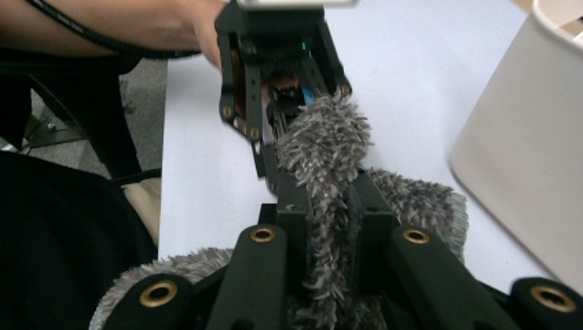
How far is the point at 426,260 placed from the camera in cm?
6.1

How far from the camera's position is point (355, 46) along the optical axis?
39.8 cm

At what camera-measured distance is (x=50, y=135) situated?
1.261 m

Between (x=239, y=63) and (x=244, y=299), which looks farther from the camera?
(x=239, y=63)

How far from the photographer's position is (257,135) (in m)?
0.194

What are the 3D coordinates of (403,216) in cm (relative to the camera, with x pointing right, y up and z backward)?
(3.6, -1.6, -9.4)

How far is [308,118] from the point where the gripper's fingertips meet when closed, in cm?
2.4

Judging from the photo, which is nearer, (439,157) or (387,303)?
(387,303)

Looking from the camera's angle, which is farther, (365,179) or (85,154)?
(85,154)

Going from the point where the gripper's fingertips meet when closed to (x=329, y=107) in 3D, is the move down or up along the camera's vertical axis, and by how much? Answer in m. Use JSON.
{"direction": "up", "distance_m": 0.028}

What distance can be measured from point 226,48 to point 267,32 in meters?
0.028

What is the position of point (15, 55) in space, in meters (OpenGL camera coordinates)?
(-0.326, 0.129, -0.352)

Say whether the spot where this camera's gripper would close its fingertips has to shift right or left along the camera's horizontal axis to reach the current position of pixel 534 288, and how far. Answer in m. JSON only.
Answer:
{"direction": "right", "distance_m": 0.036}

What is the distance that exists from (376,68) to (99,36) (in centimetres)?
30.1

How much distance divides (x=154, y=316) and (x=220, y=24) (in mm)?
184

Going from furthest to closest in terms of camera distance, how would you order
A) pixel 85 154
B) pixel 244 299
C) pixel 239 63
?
pixel 85 154 → pixel 239 63 → pixel 244 299

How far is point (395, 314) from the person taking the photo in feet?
0.207

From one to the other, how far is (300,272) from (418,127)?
27.6 centimetres

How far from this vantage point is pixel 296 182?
9.0 centimetres

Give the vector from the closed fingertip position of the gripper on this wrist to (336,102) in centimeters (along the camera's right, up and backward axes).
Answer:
(0.9, 3.1, -0.3)

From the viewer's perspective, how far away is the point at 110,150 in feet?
1.729

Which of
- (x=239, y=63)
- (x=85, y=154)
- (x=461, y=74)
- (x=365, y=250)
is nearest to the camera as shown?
(x=365, y=250)

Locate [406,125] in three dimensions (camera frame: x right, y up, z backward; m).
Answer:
(0.121, 0.041, -0.313)

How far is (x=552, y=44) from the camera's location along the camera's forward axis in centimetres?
15.5

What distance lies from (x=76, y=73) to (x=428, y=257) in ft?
1.443

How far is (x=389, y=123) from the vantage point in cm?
31.6

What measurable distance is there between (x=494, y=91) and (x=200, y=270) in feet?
0.711
